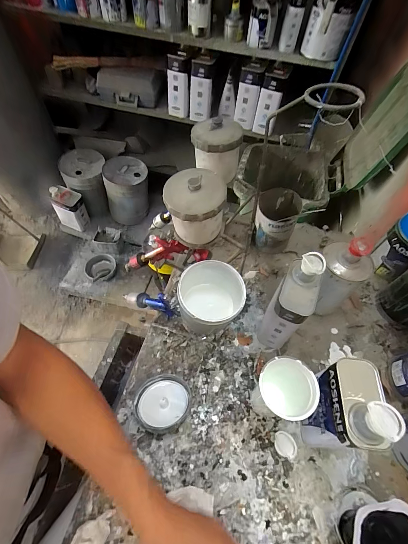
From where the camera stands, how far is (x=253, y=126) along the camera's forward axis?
1340mm

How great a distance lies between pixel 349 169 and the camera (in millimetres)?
1136

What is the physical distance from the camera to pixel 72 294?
60.28 inches

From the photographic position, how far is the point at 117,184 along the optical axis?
1480mm

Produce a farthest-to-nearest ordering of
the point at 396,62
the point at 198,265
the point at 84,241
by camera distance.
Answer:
the point at 84,241 → the point at 396,62 → the point at 198,265

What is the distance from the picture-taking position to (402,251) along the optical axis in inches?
24.30

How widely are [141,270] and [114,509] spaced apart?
1.218 metres

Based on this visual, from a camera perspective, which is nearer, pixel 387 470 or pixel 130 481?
pixel 130 481

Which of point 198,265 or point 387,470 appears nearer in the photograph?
point 198,265

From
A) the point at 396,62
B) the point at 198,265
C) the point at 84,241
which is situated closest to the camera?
the point at 198,265

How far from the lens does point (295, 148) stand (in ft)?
4.338

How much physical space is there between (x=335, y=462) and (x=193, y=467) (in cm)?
25.4

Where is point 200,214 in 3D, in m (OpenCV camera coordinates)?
(-0.006, -0.087, 0.410)

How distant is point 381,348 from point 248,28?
1.217m

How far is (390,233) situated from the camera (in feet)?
2.099

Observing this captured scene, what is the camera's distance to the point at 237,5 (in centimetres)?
99.8

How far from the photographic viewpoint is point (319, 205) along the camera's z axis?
1102 millimetres

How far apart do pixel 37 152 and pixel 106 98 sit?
444 millimetres

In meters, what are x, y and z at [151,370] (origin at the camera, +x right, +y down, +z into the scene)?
(-0.108, 0.204, 0.557)

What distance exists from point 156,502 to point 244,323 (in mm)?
382

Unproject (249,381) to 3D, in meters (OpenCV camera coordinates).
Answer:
(0.093, 0.224, 0.548)

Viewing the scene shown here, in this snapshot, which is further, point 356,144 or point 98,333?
point 98,333

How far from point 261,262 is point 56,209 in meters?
1.331
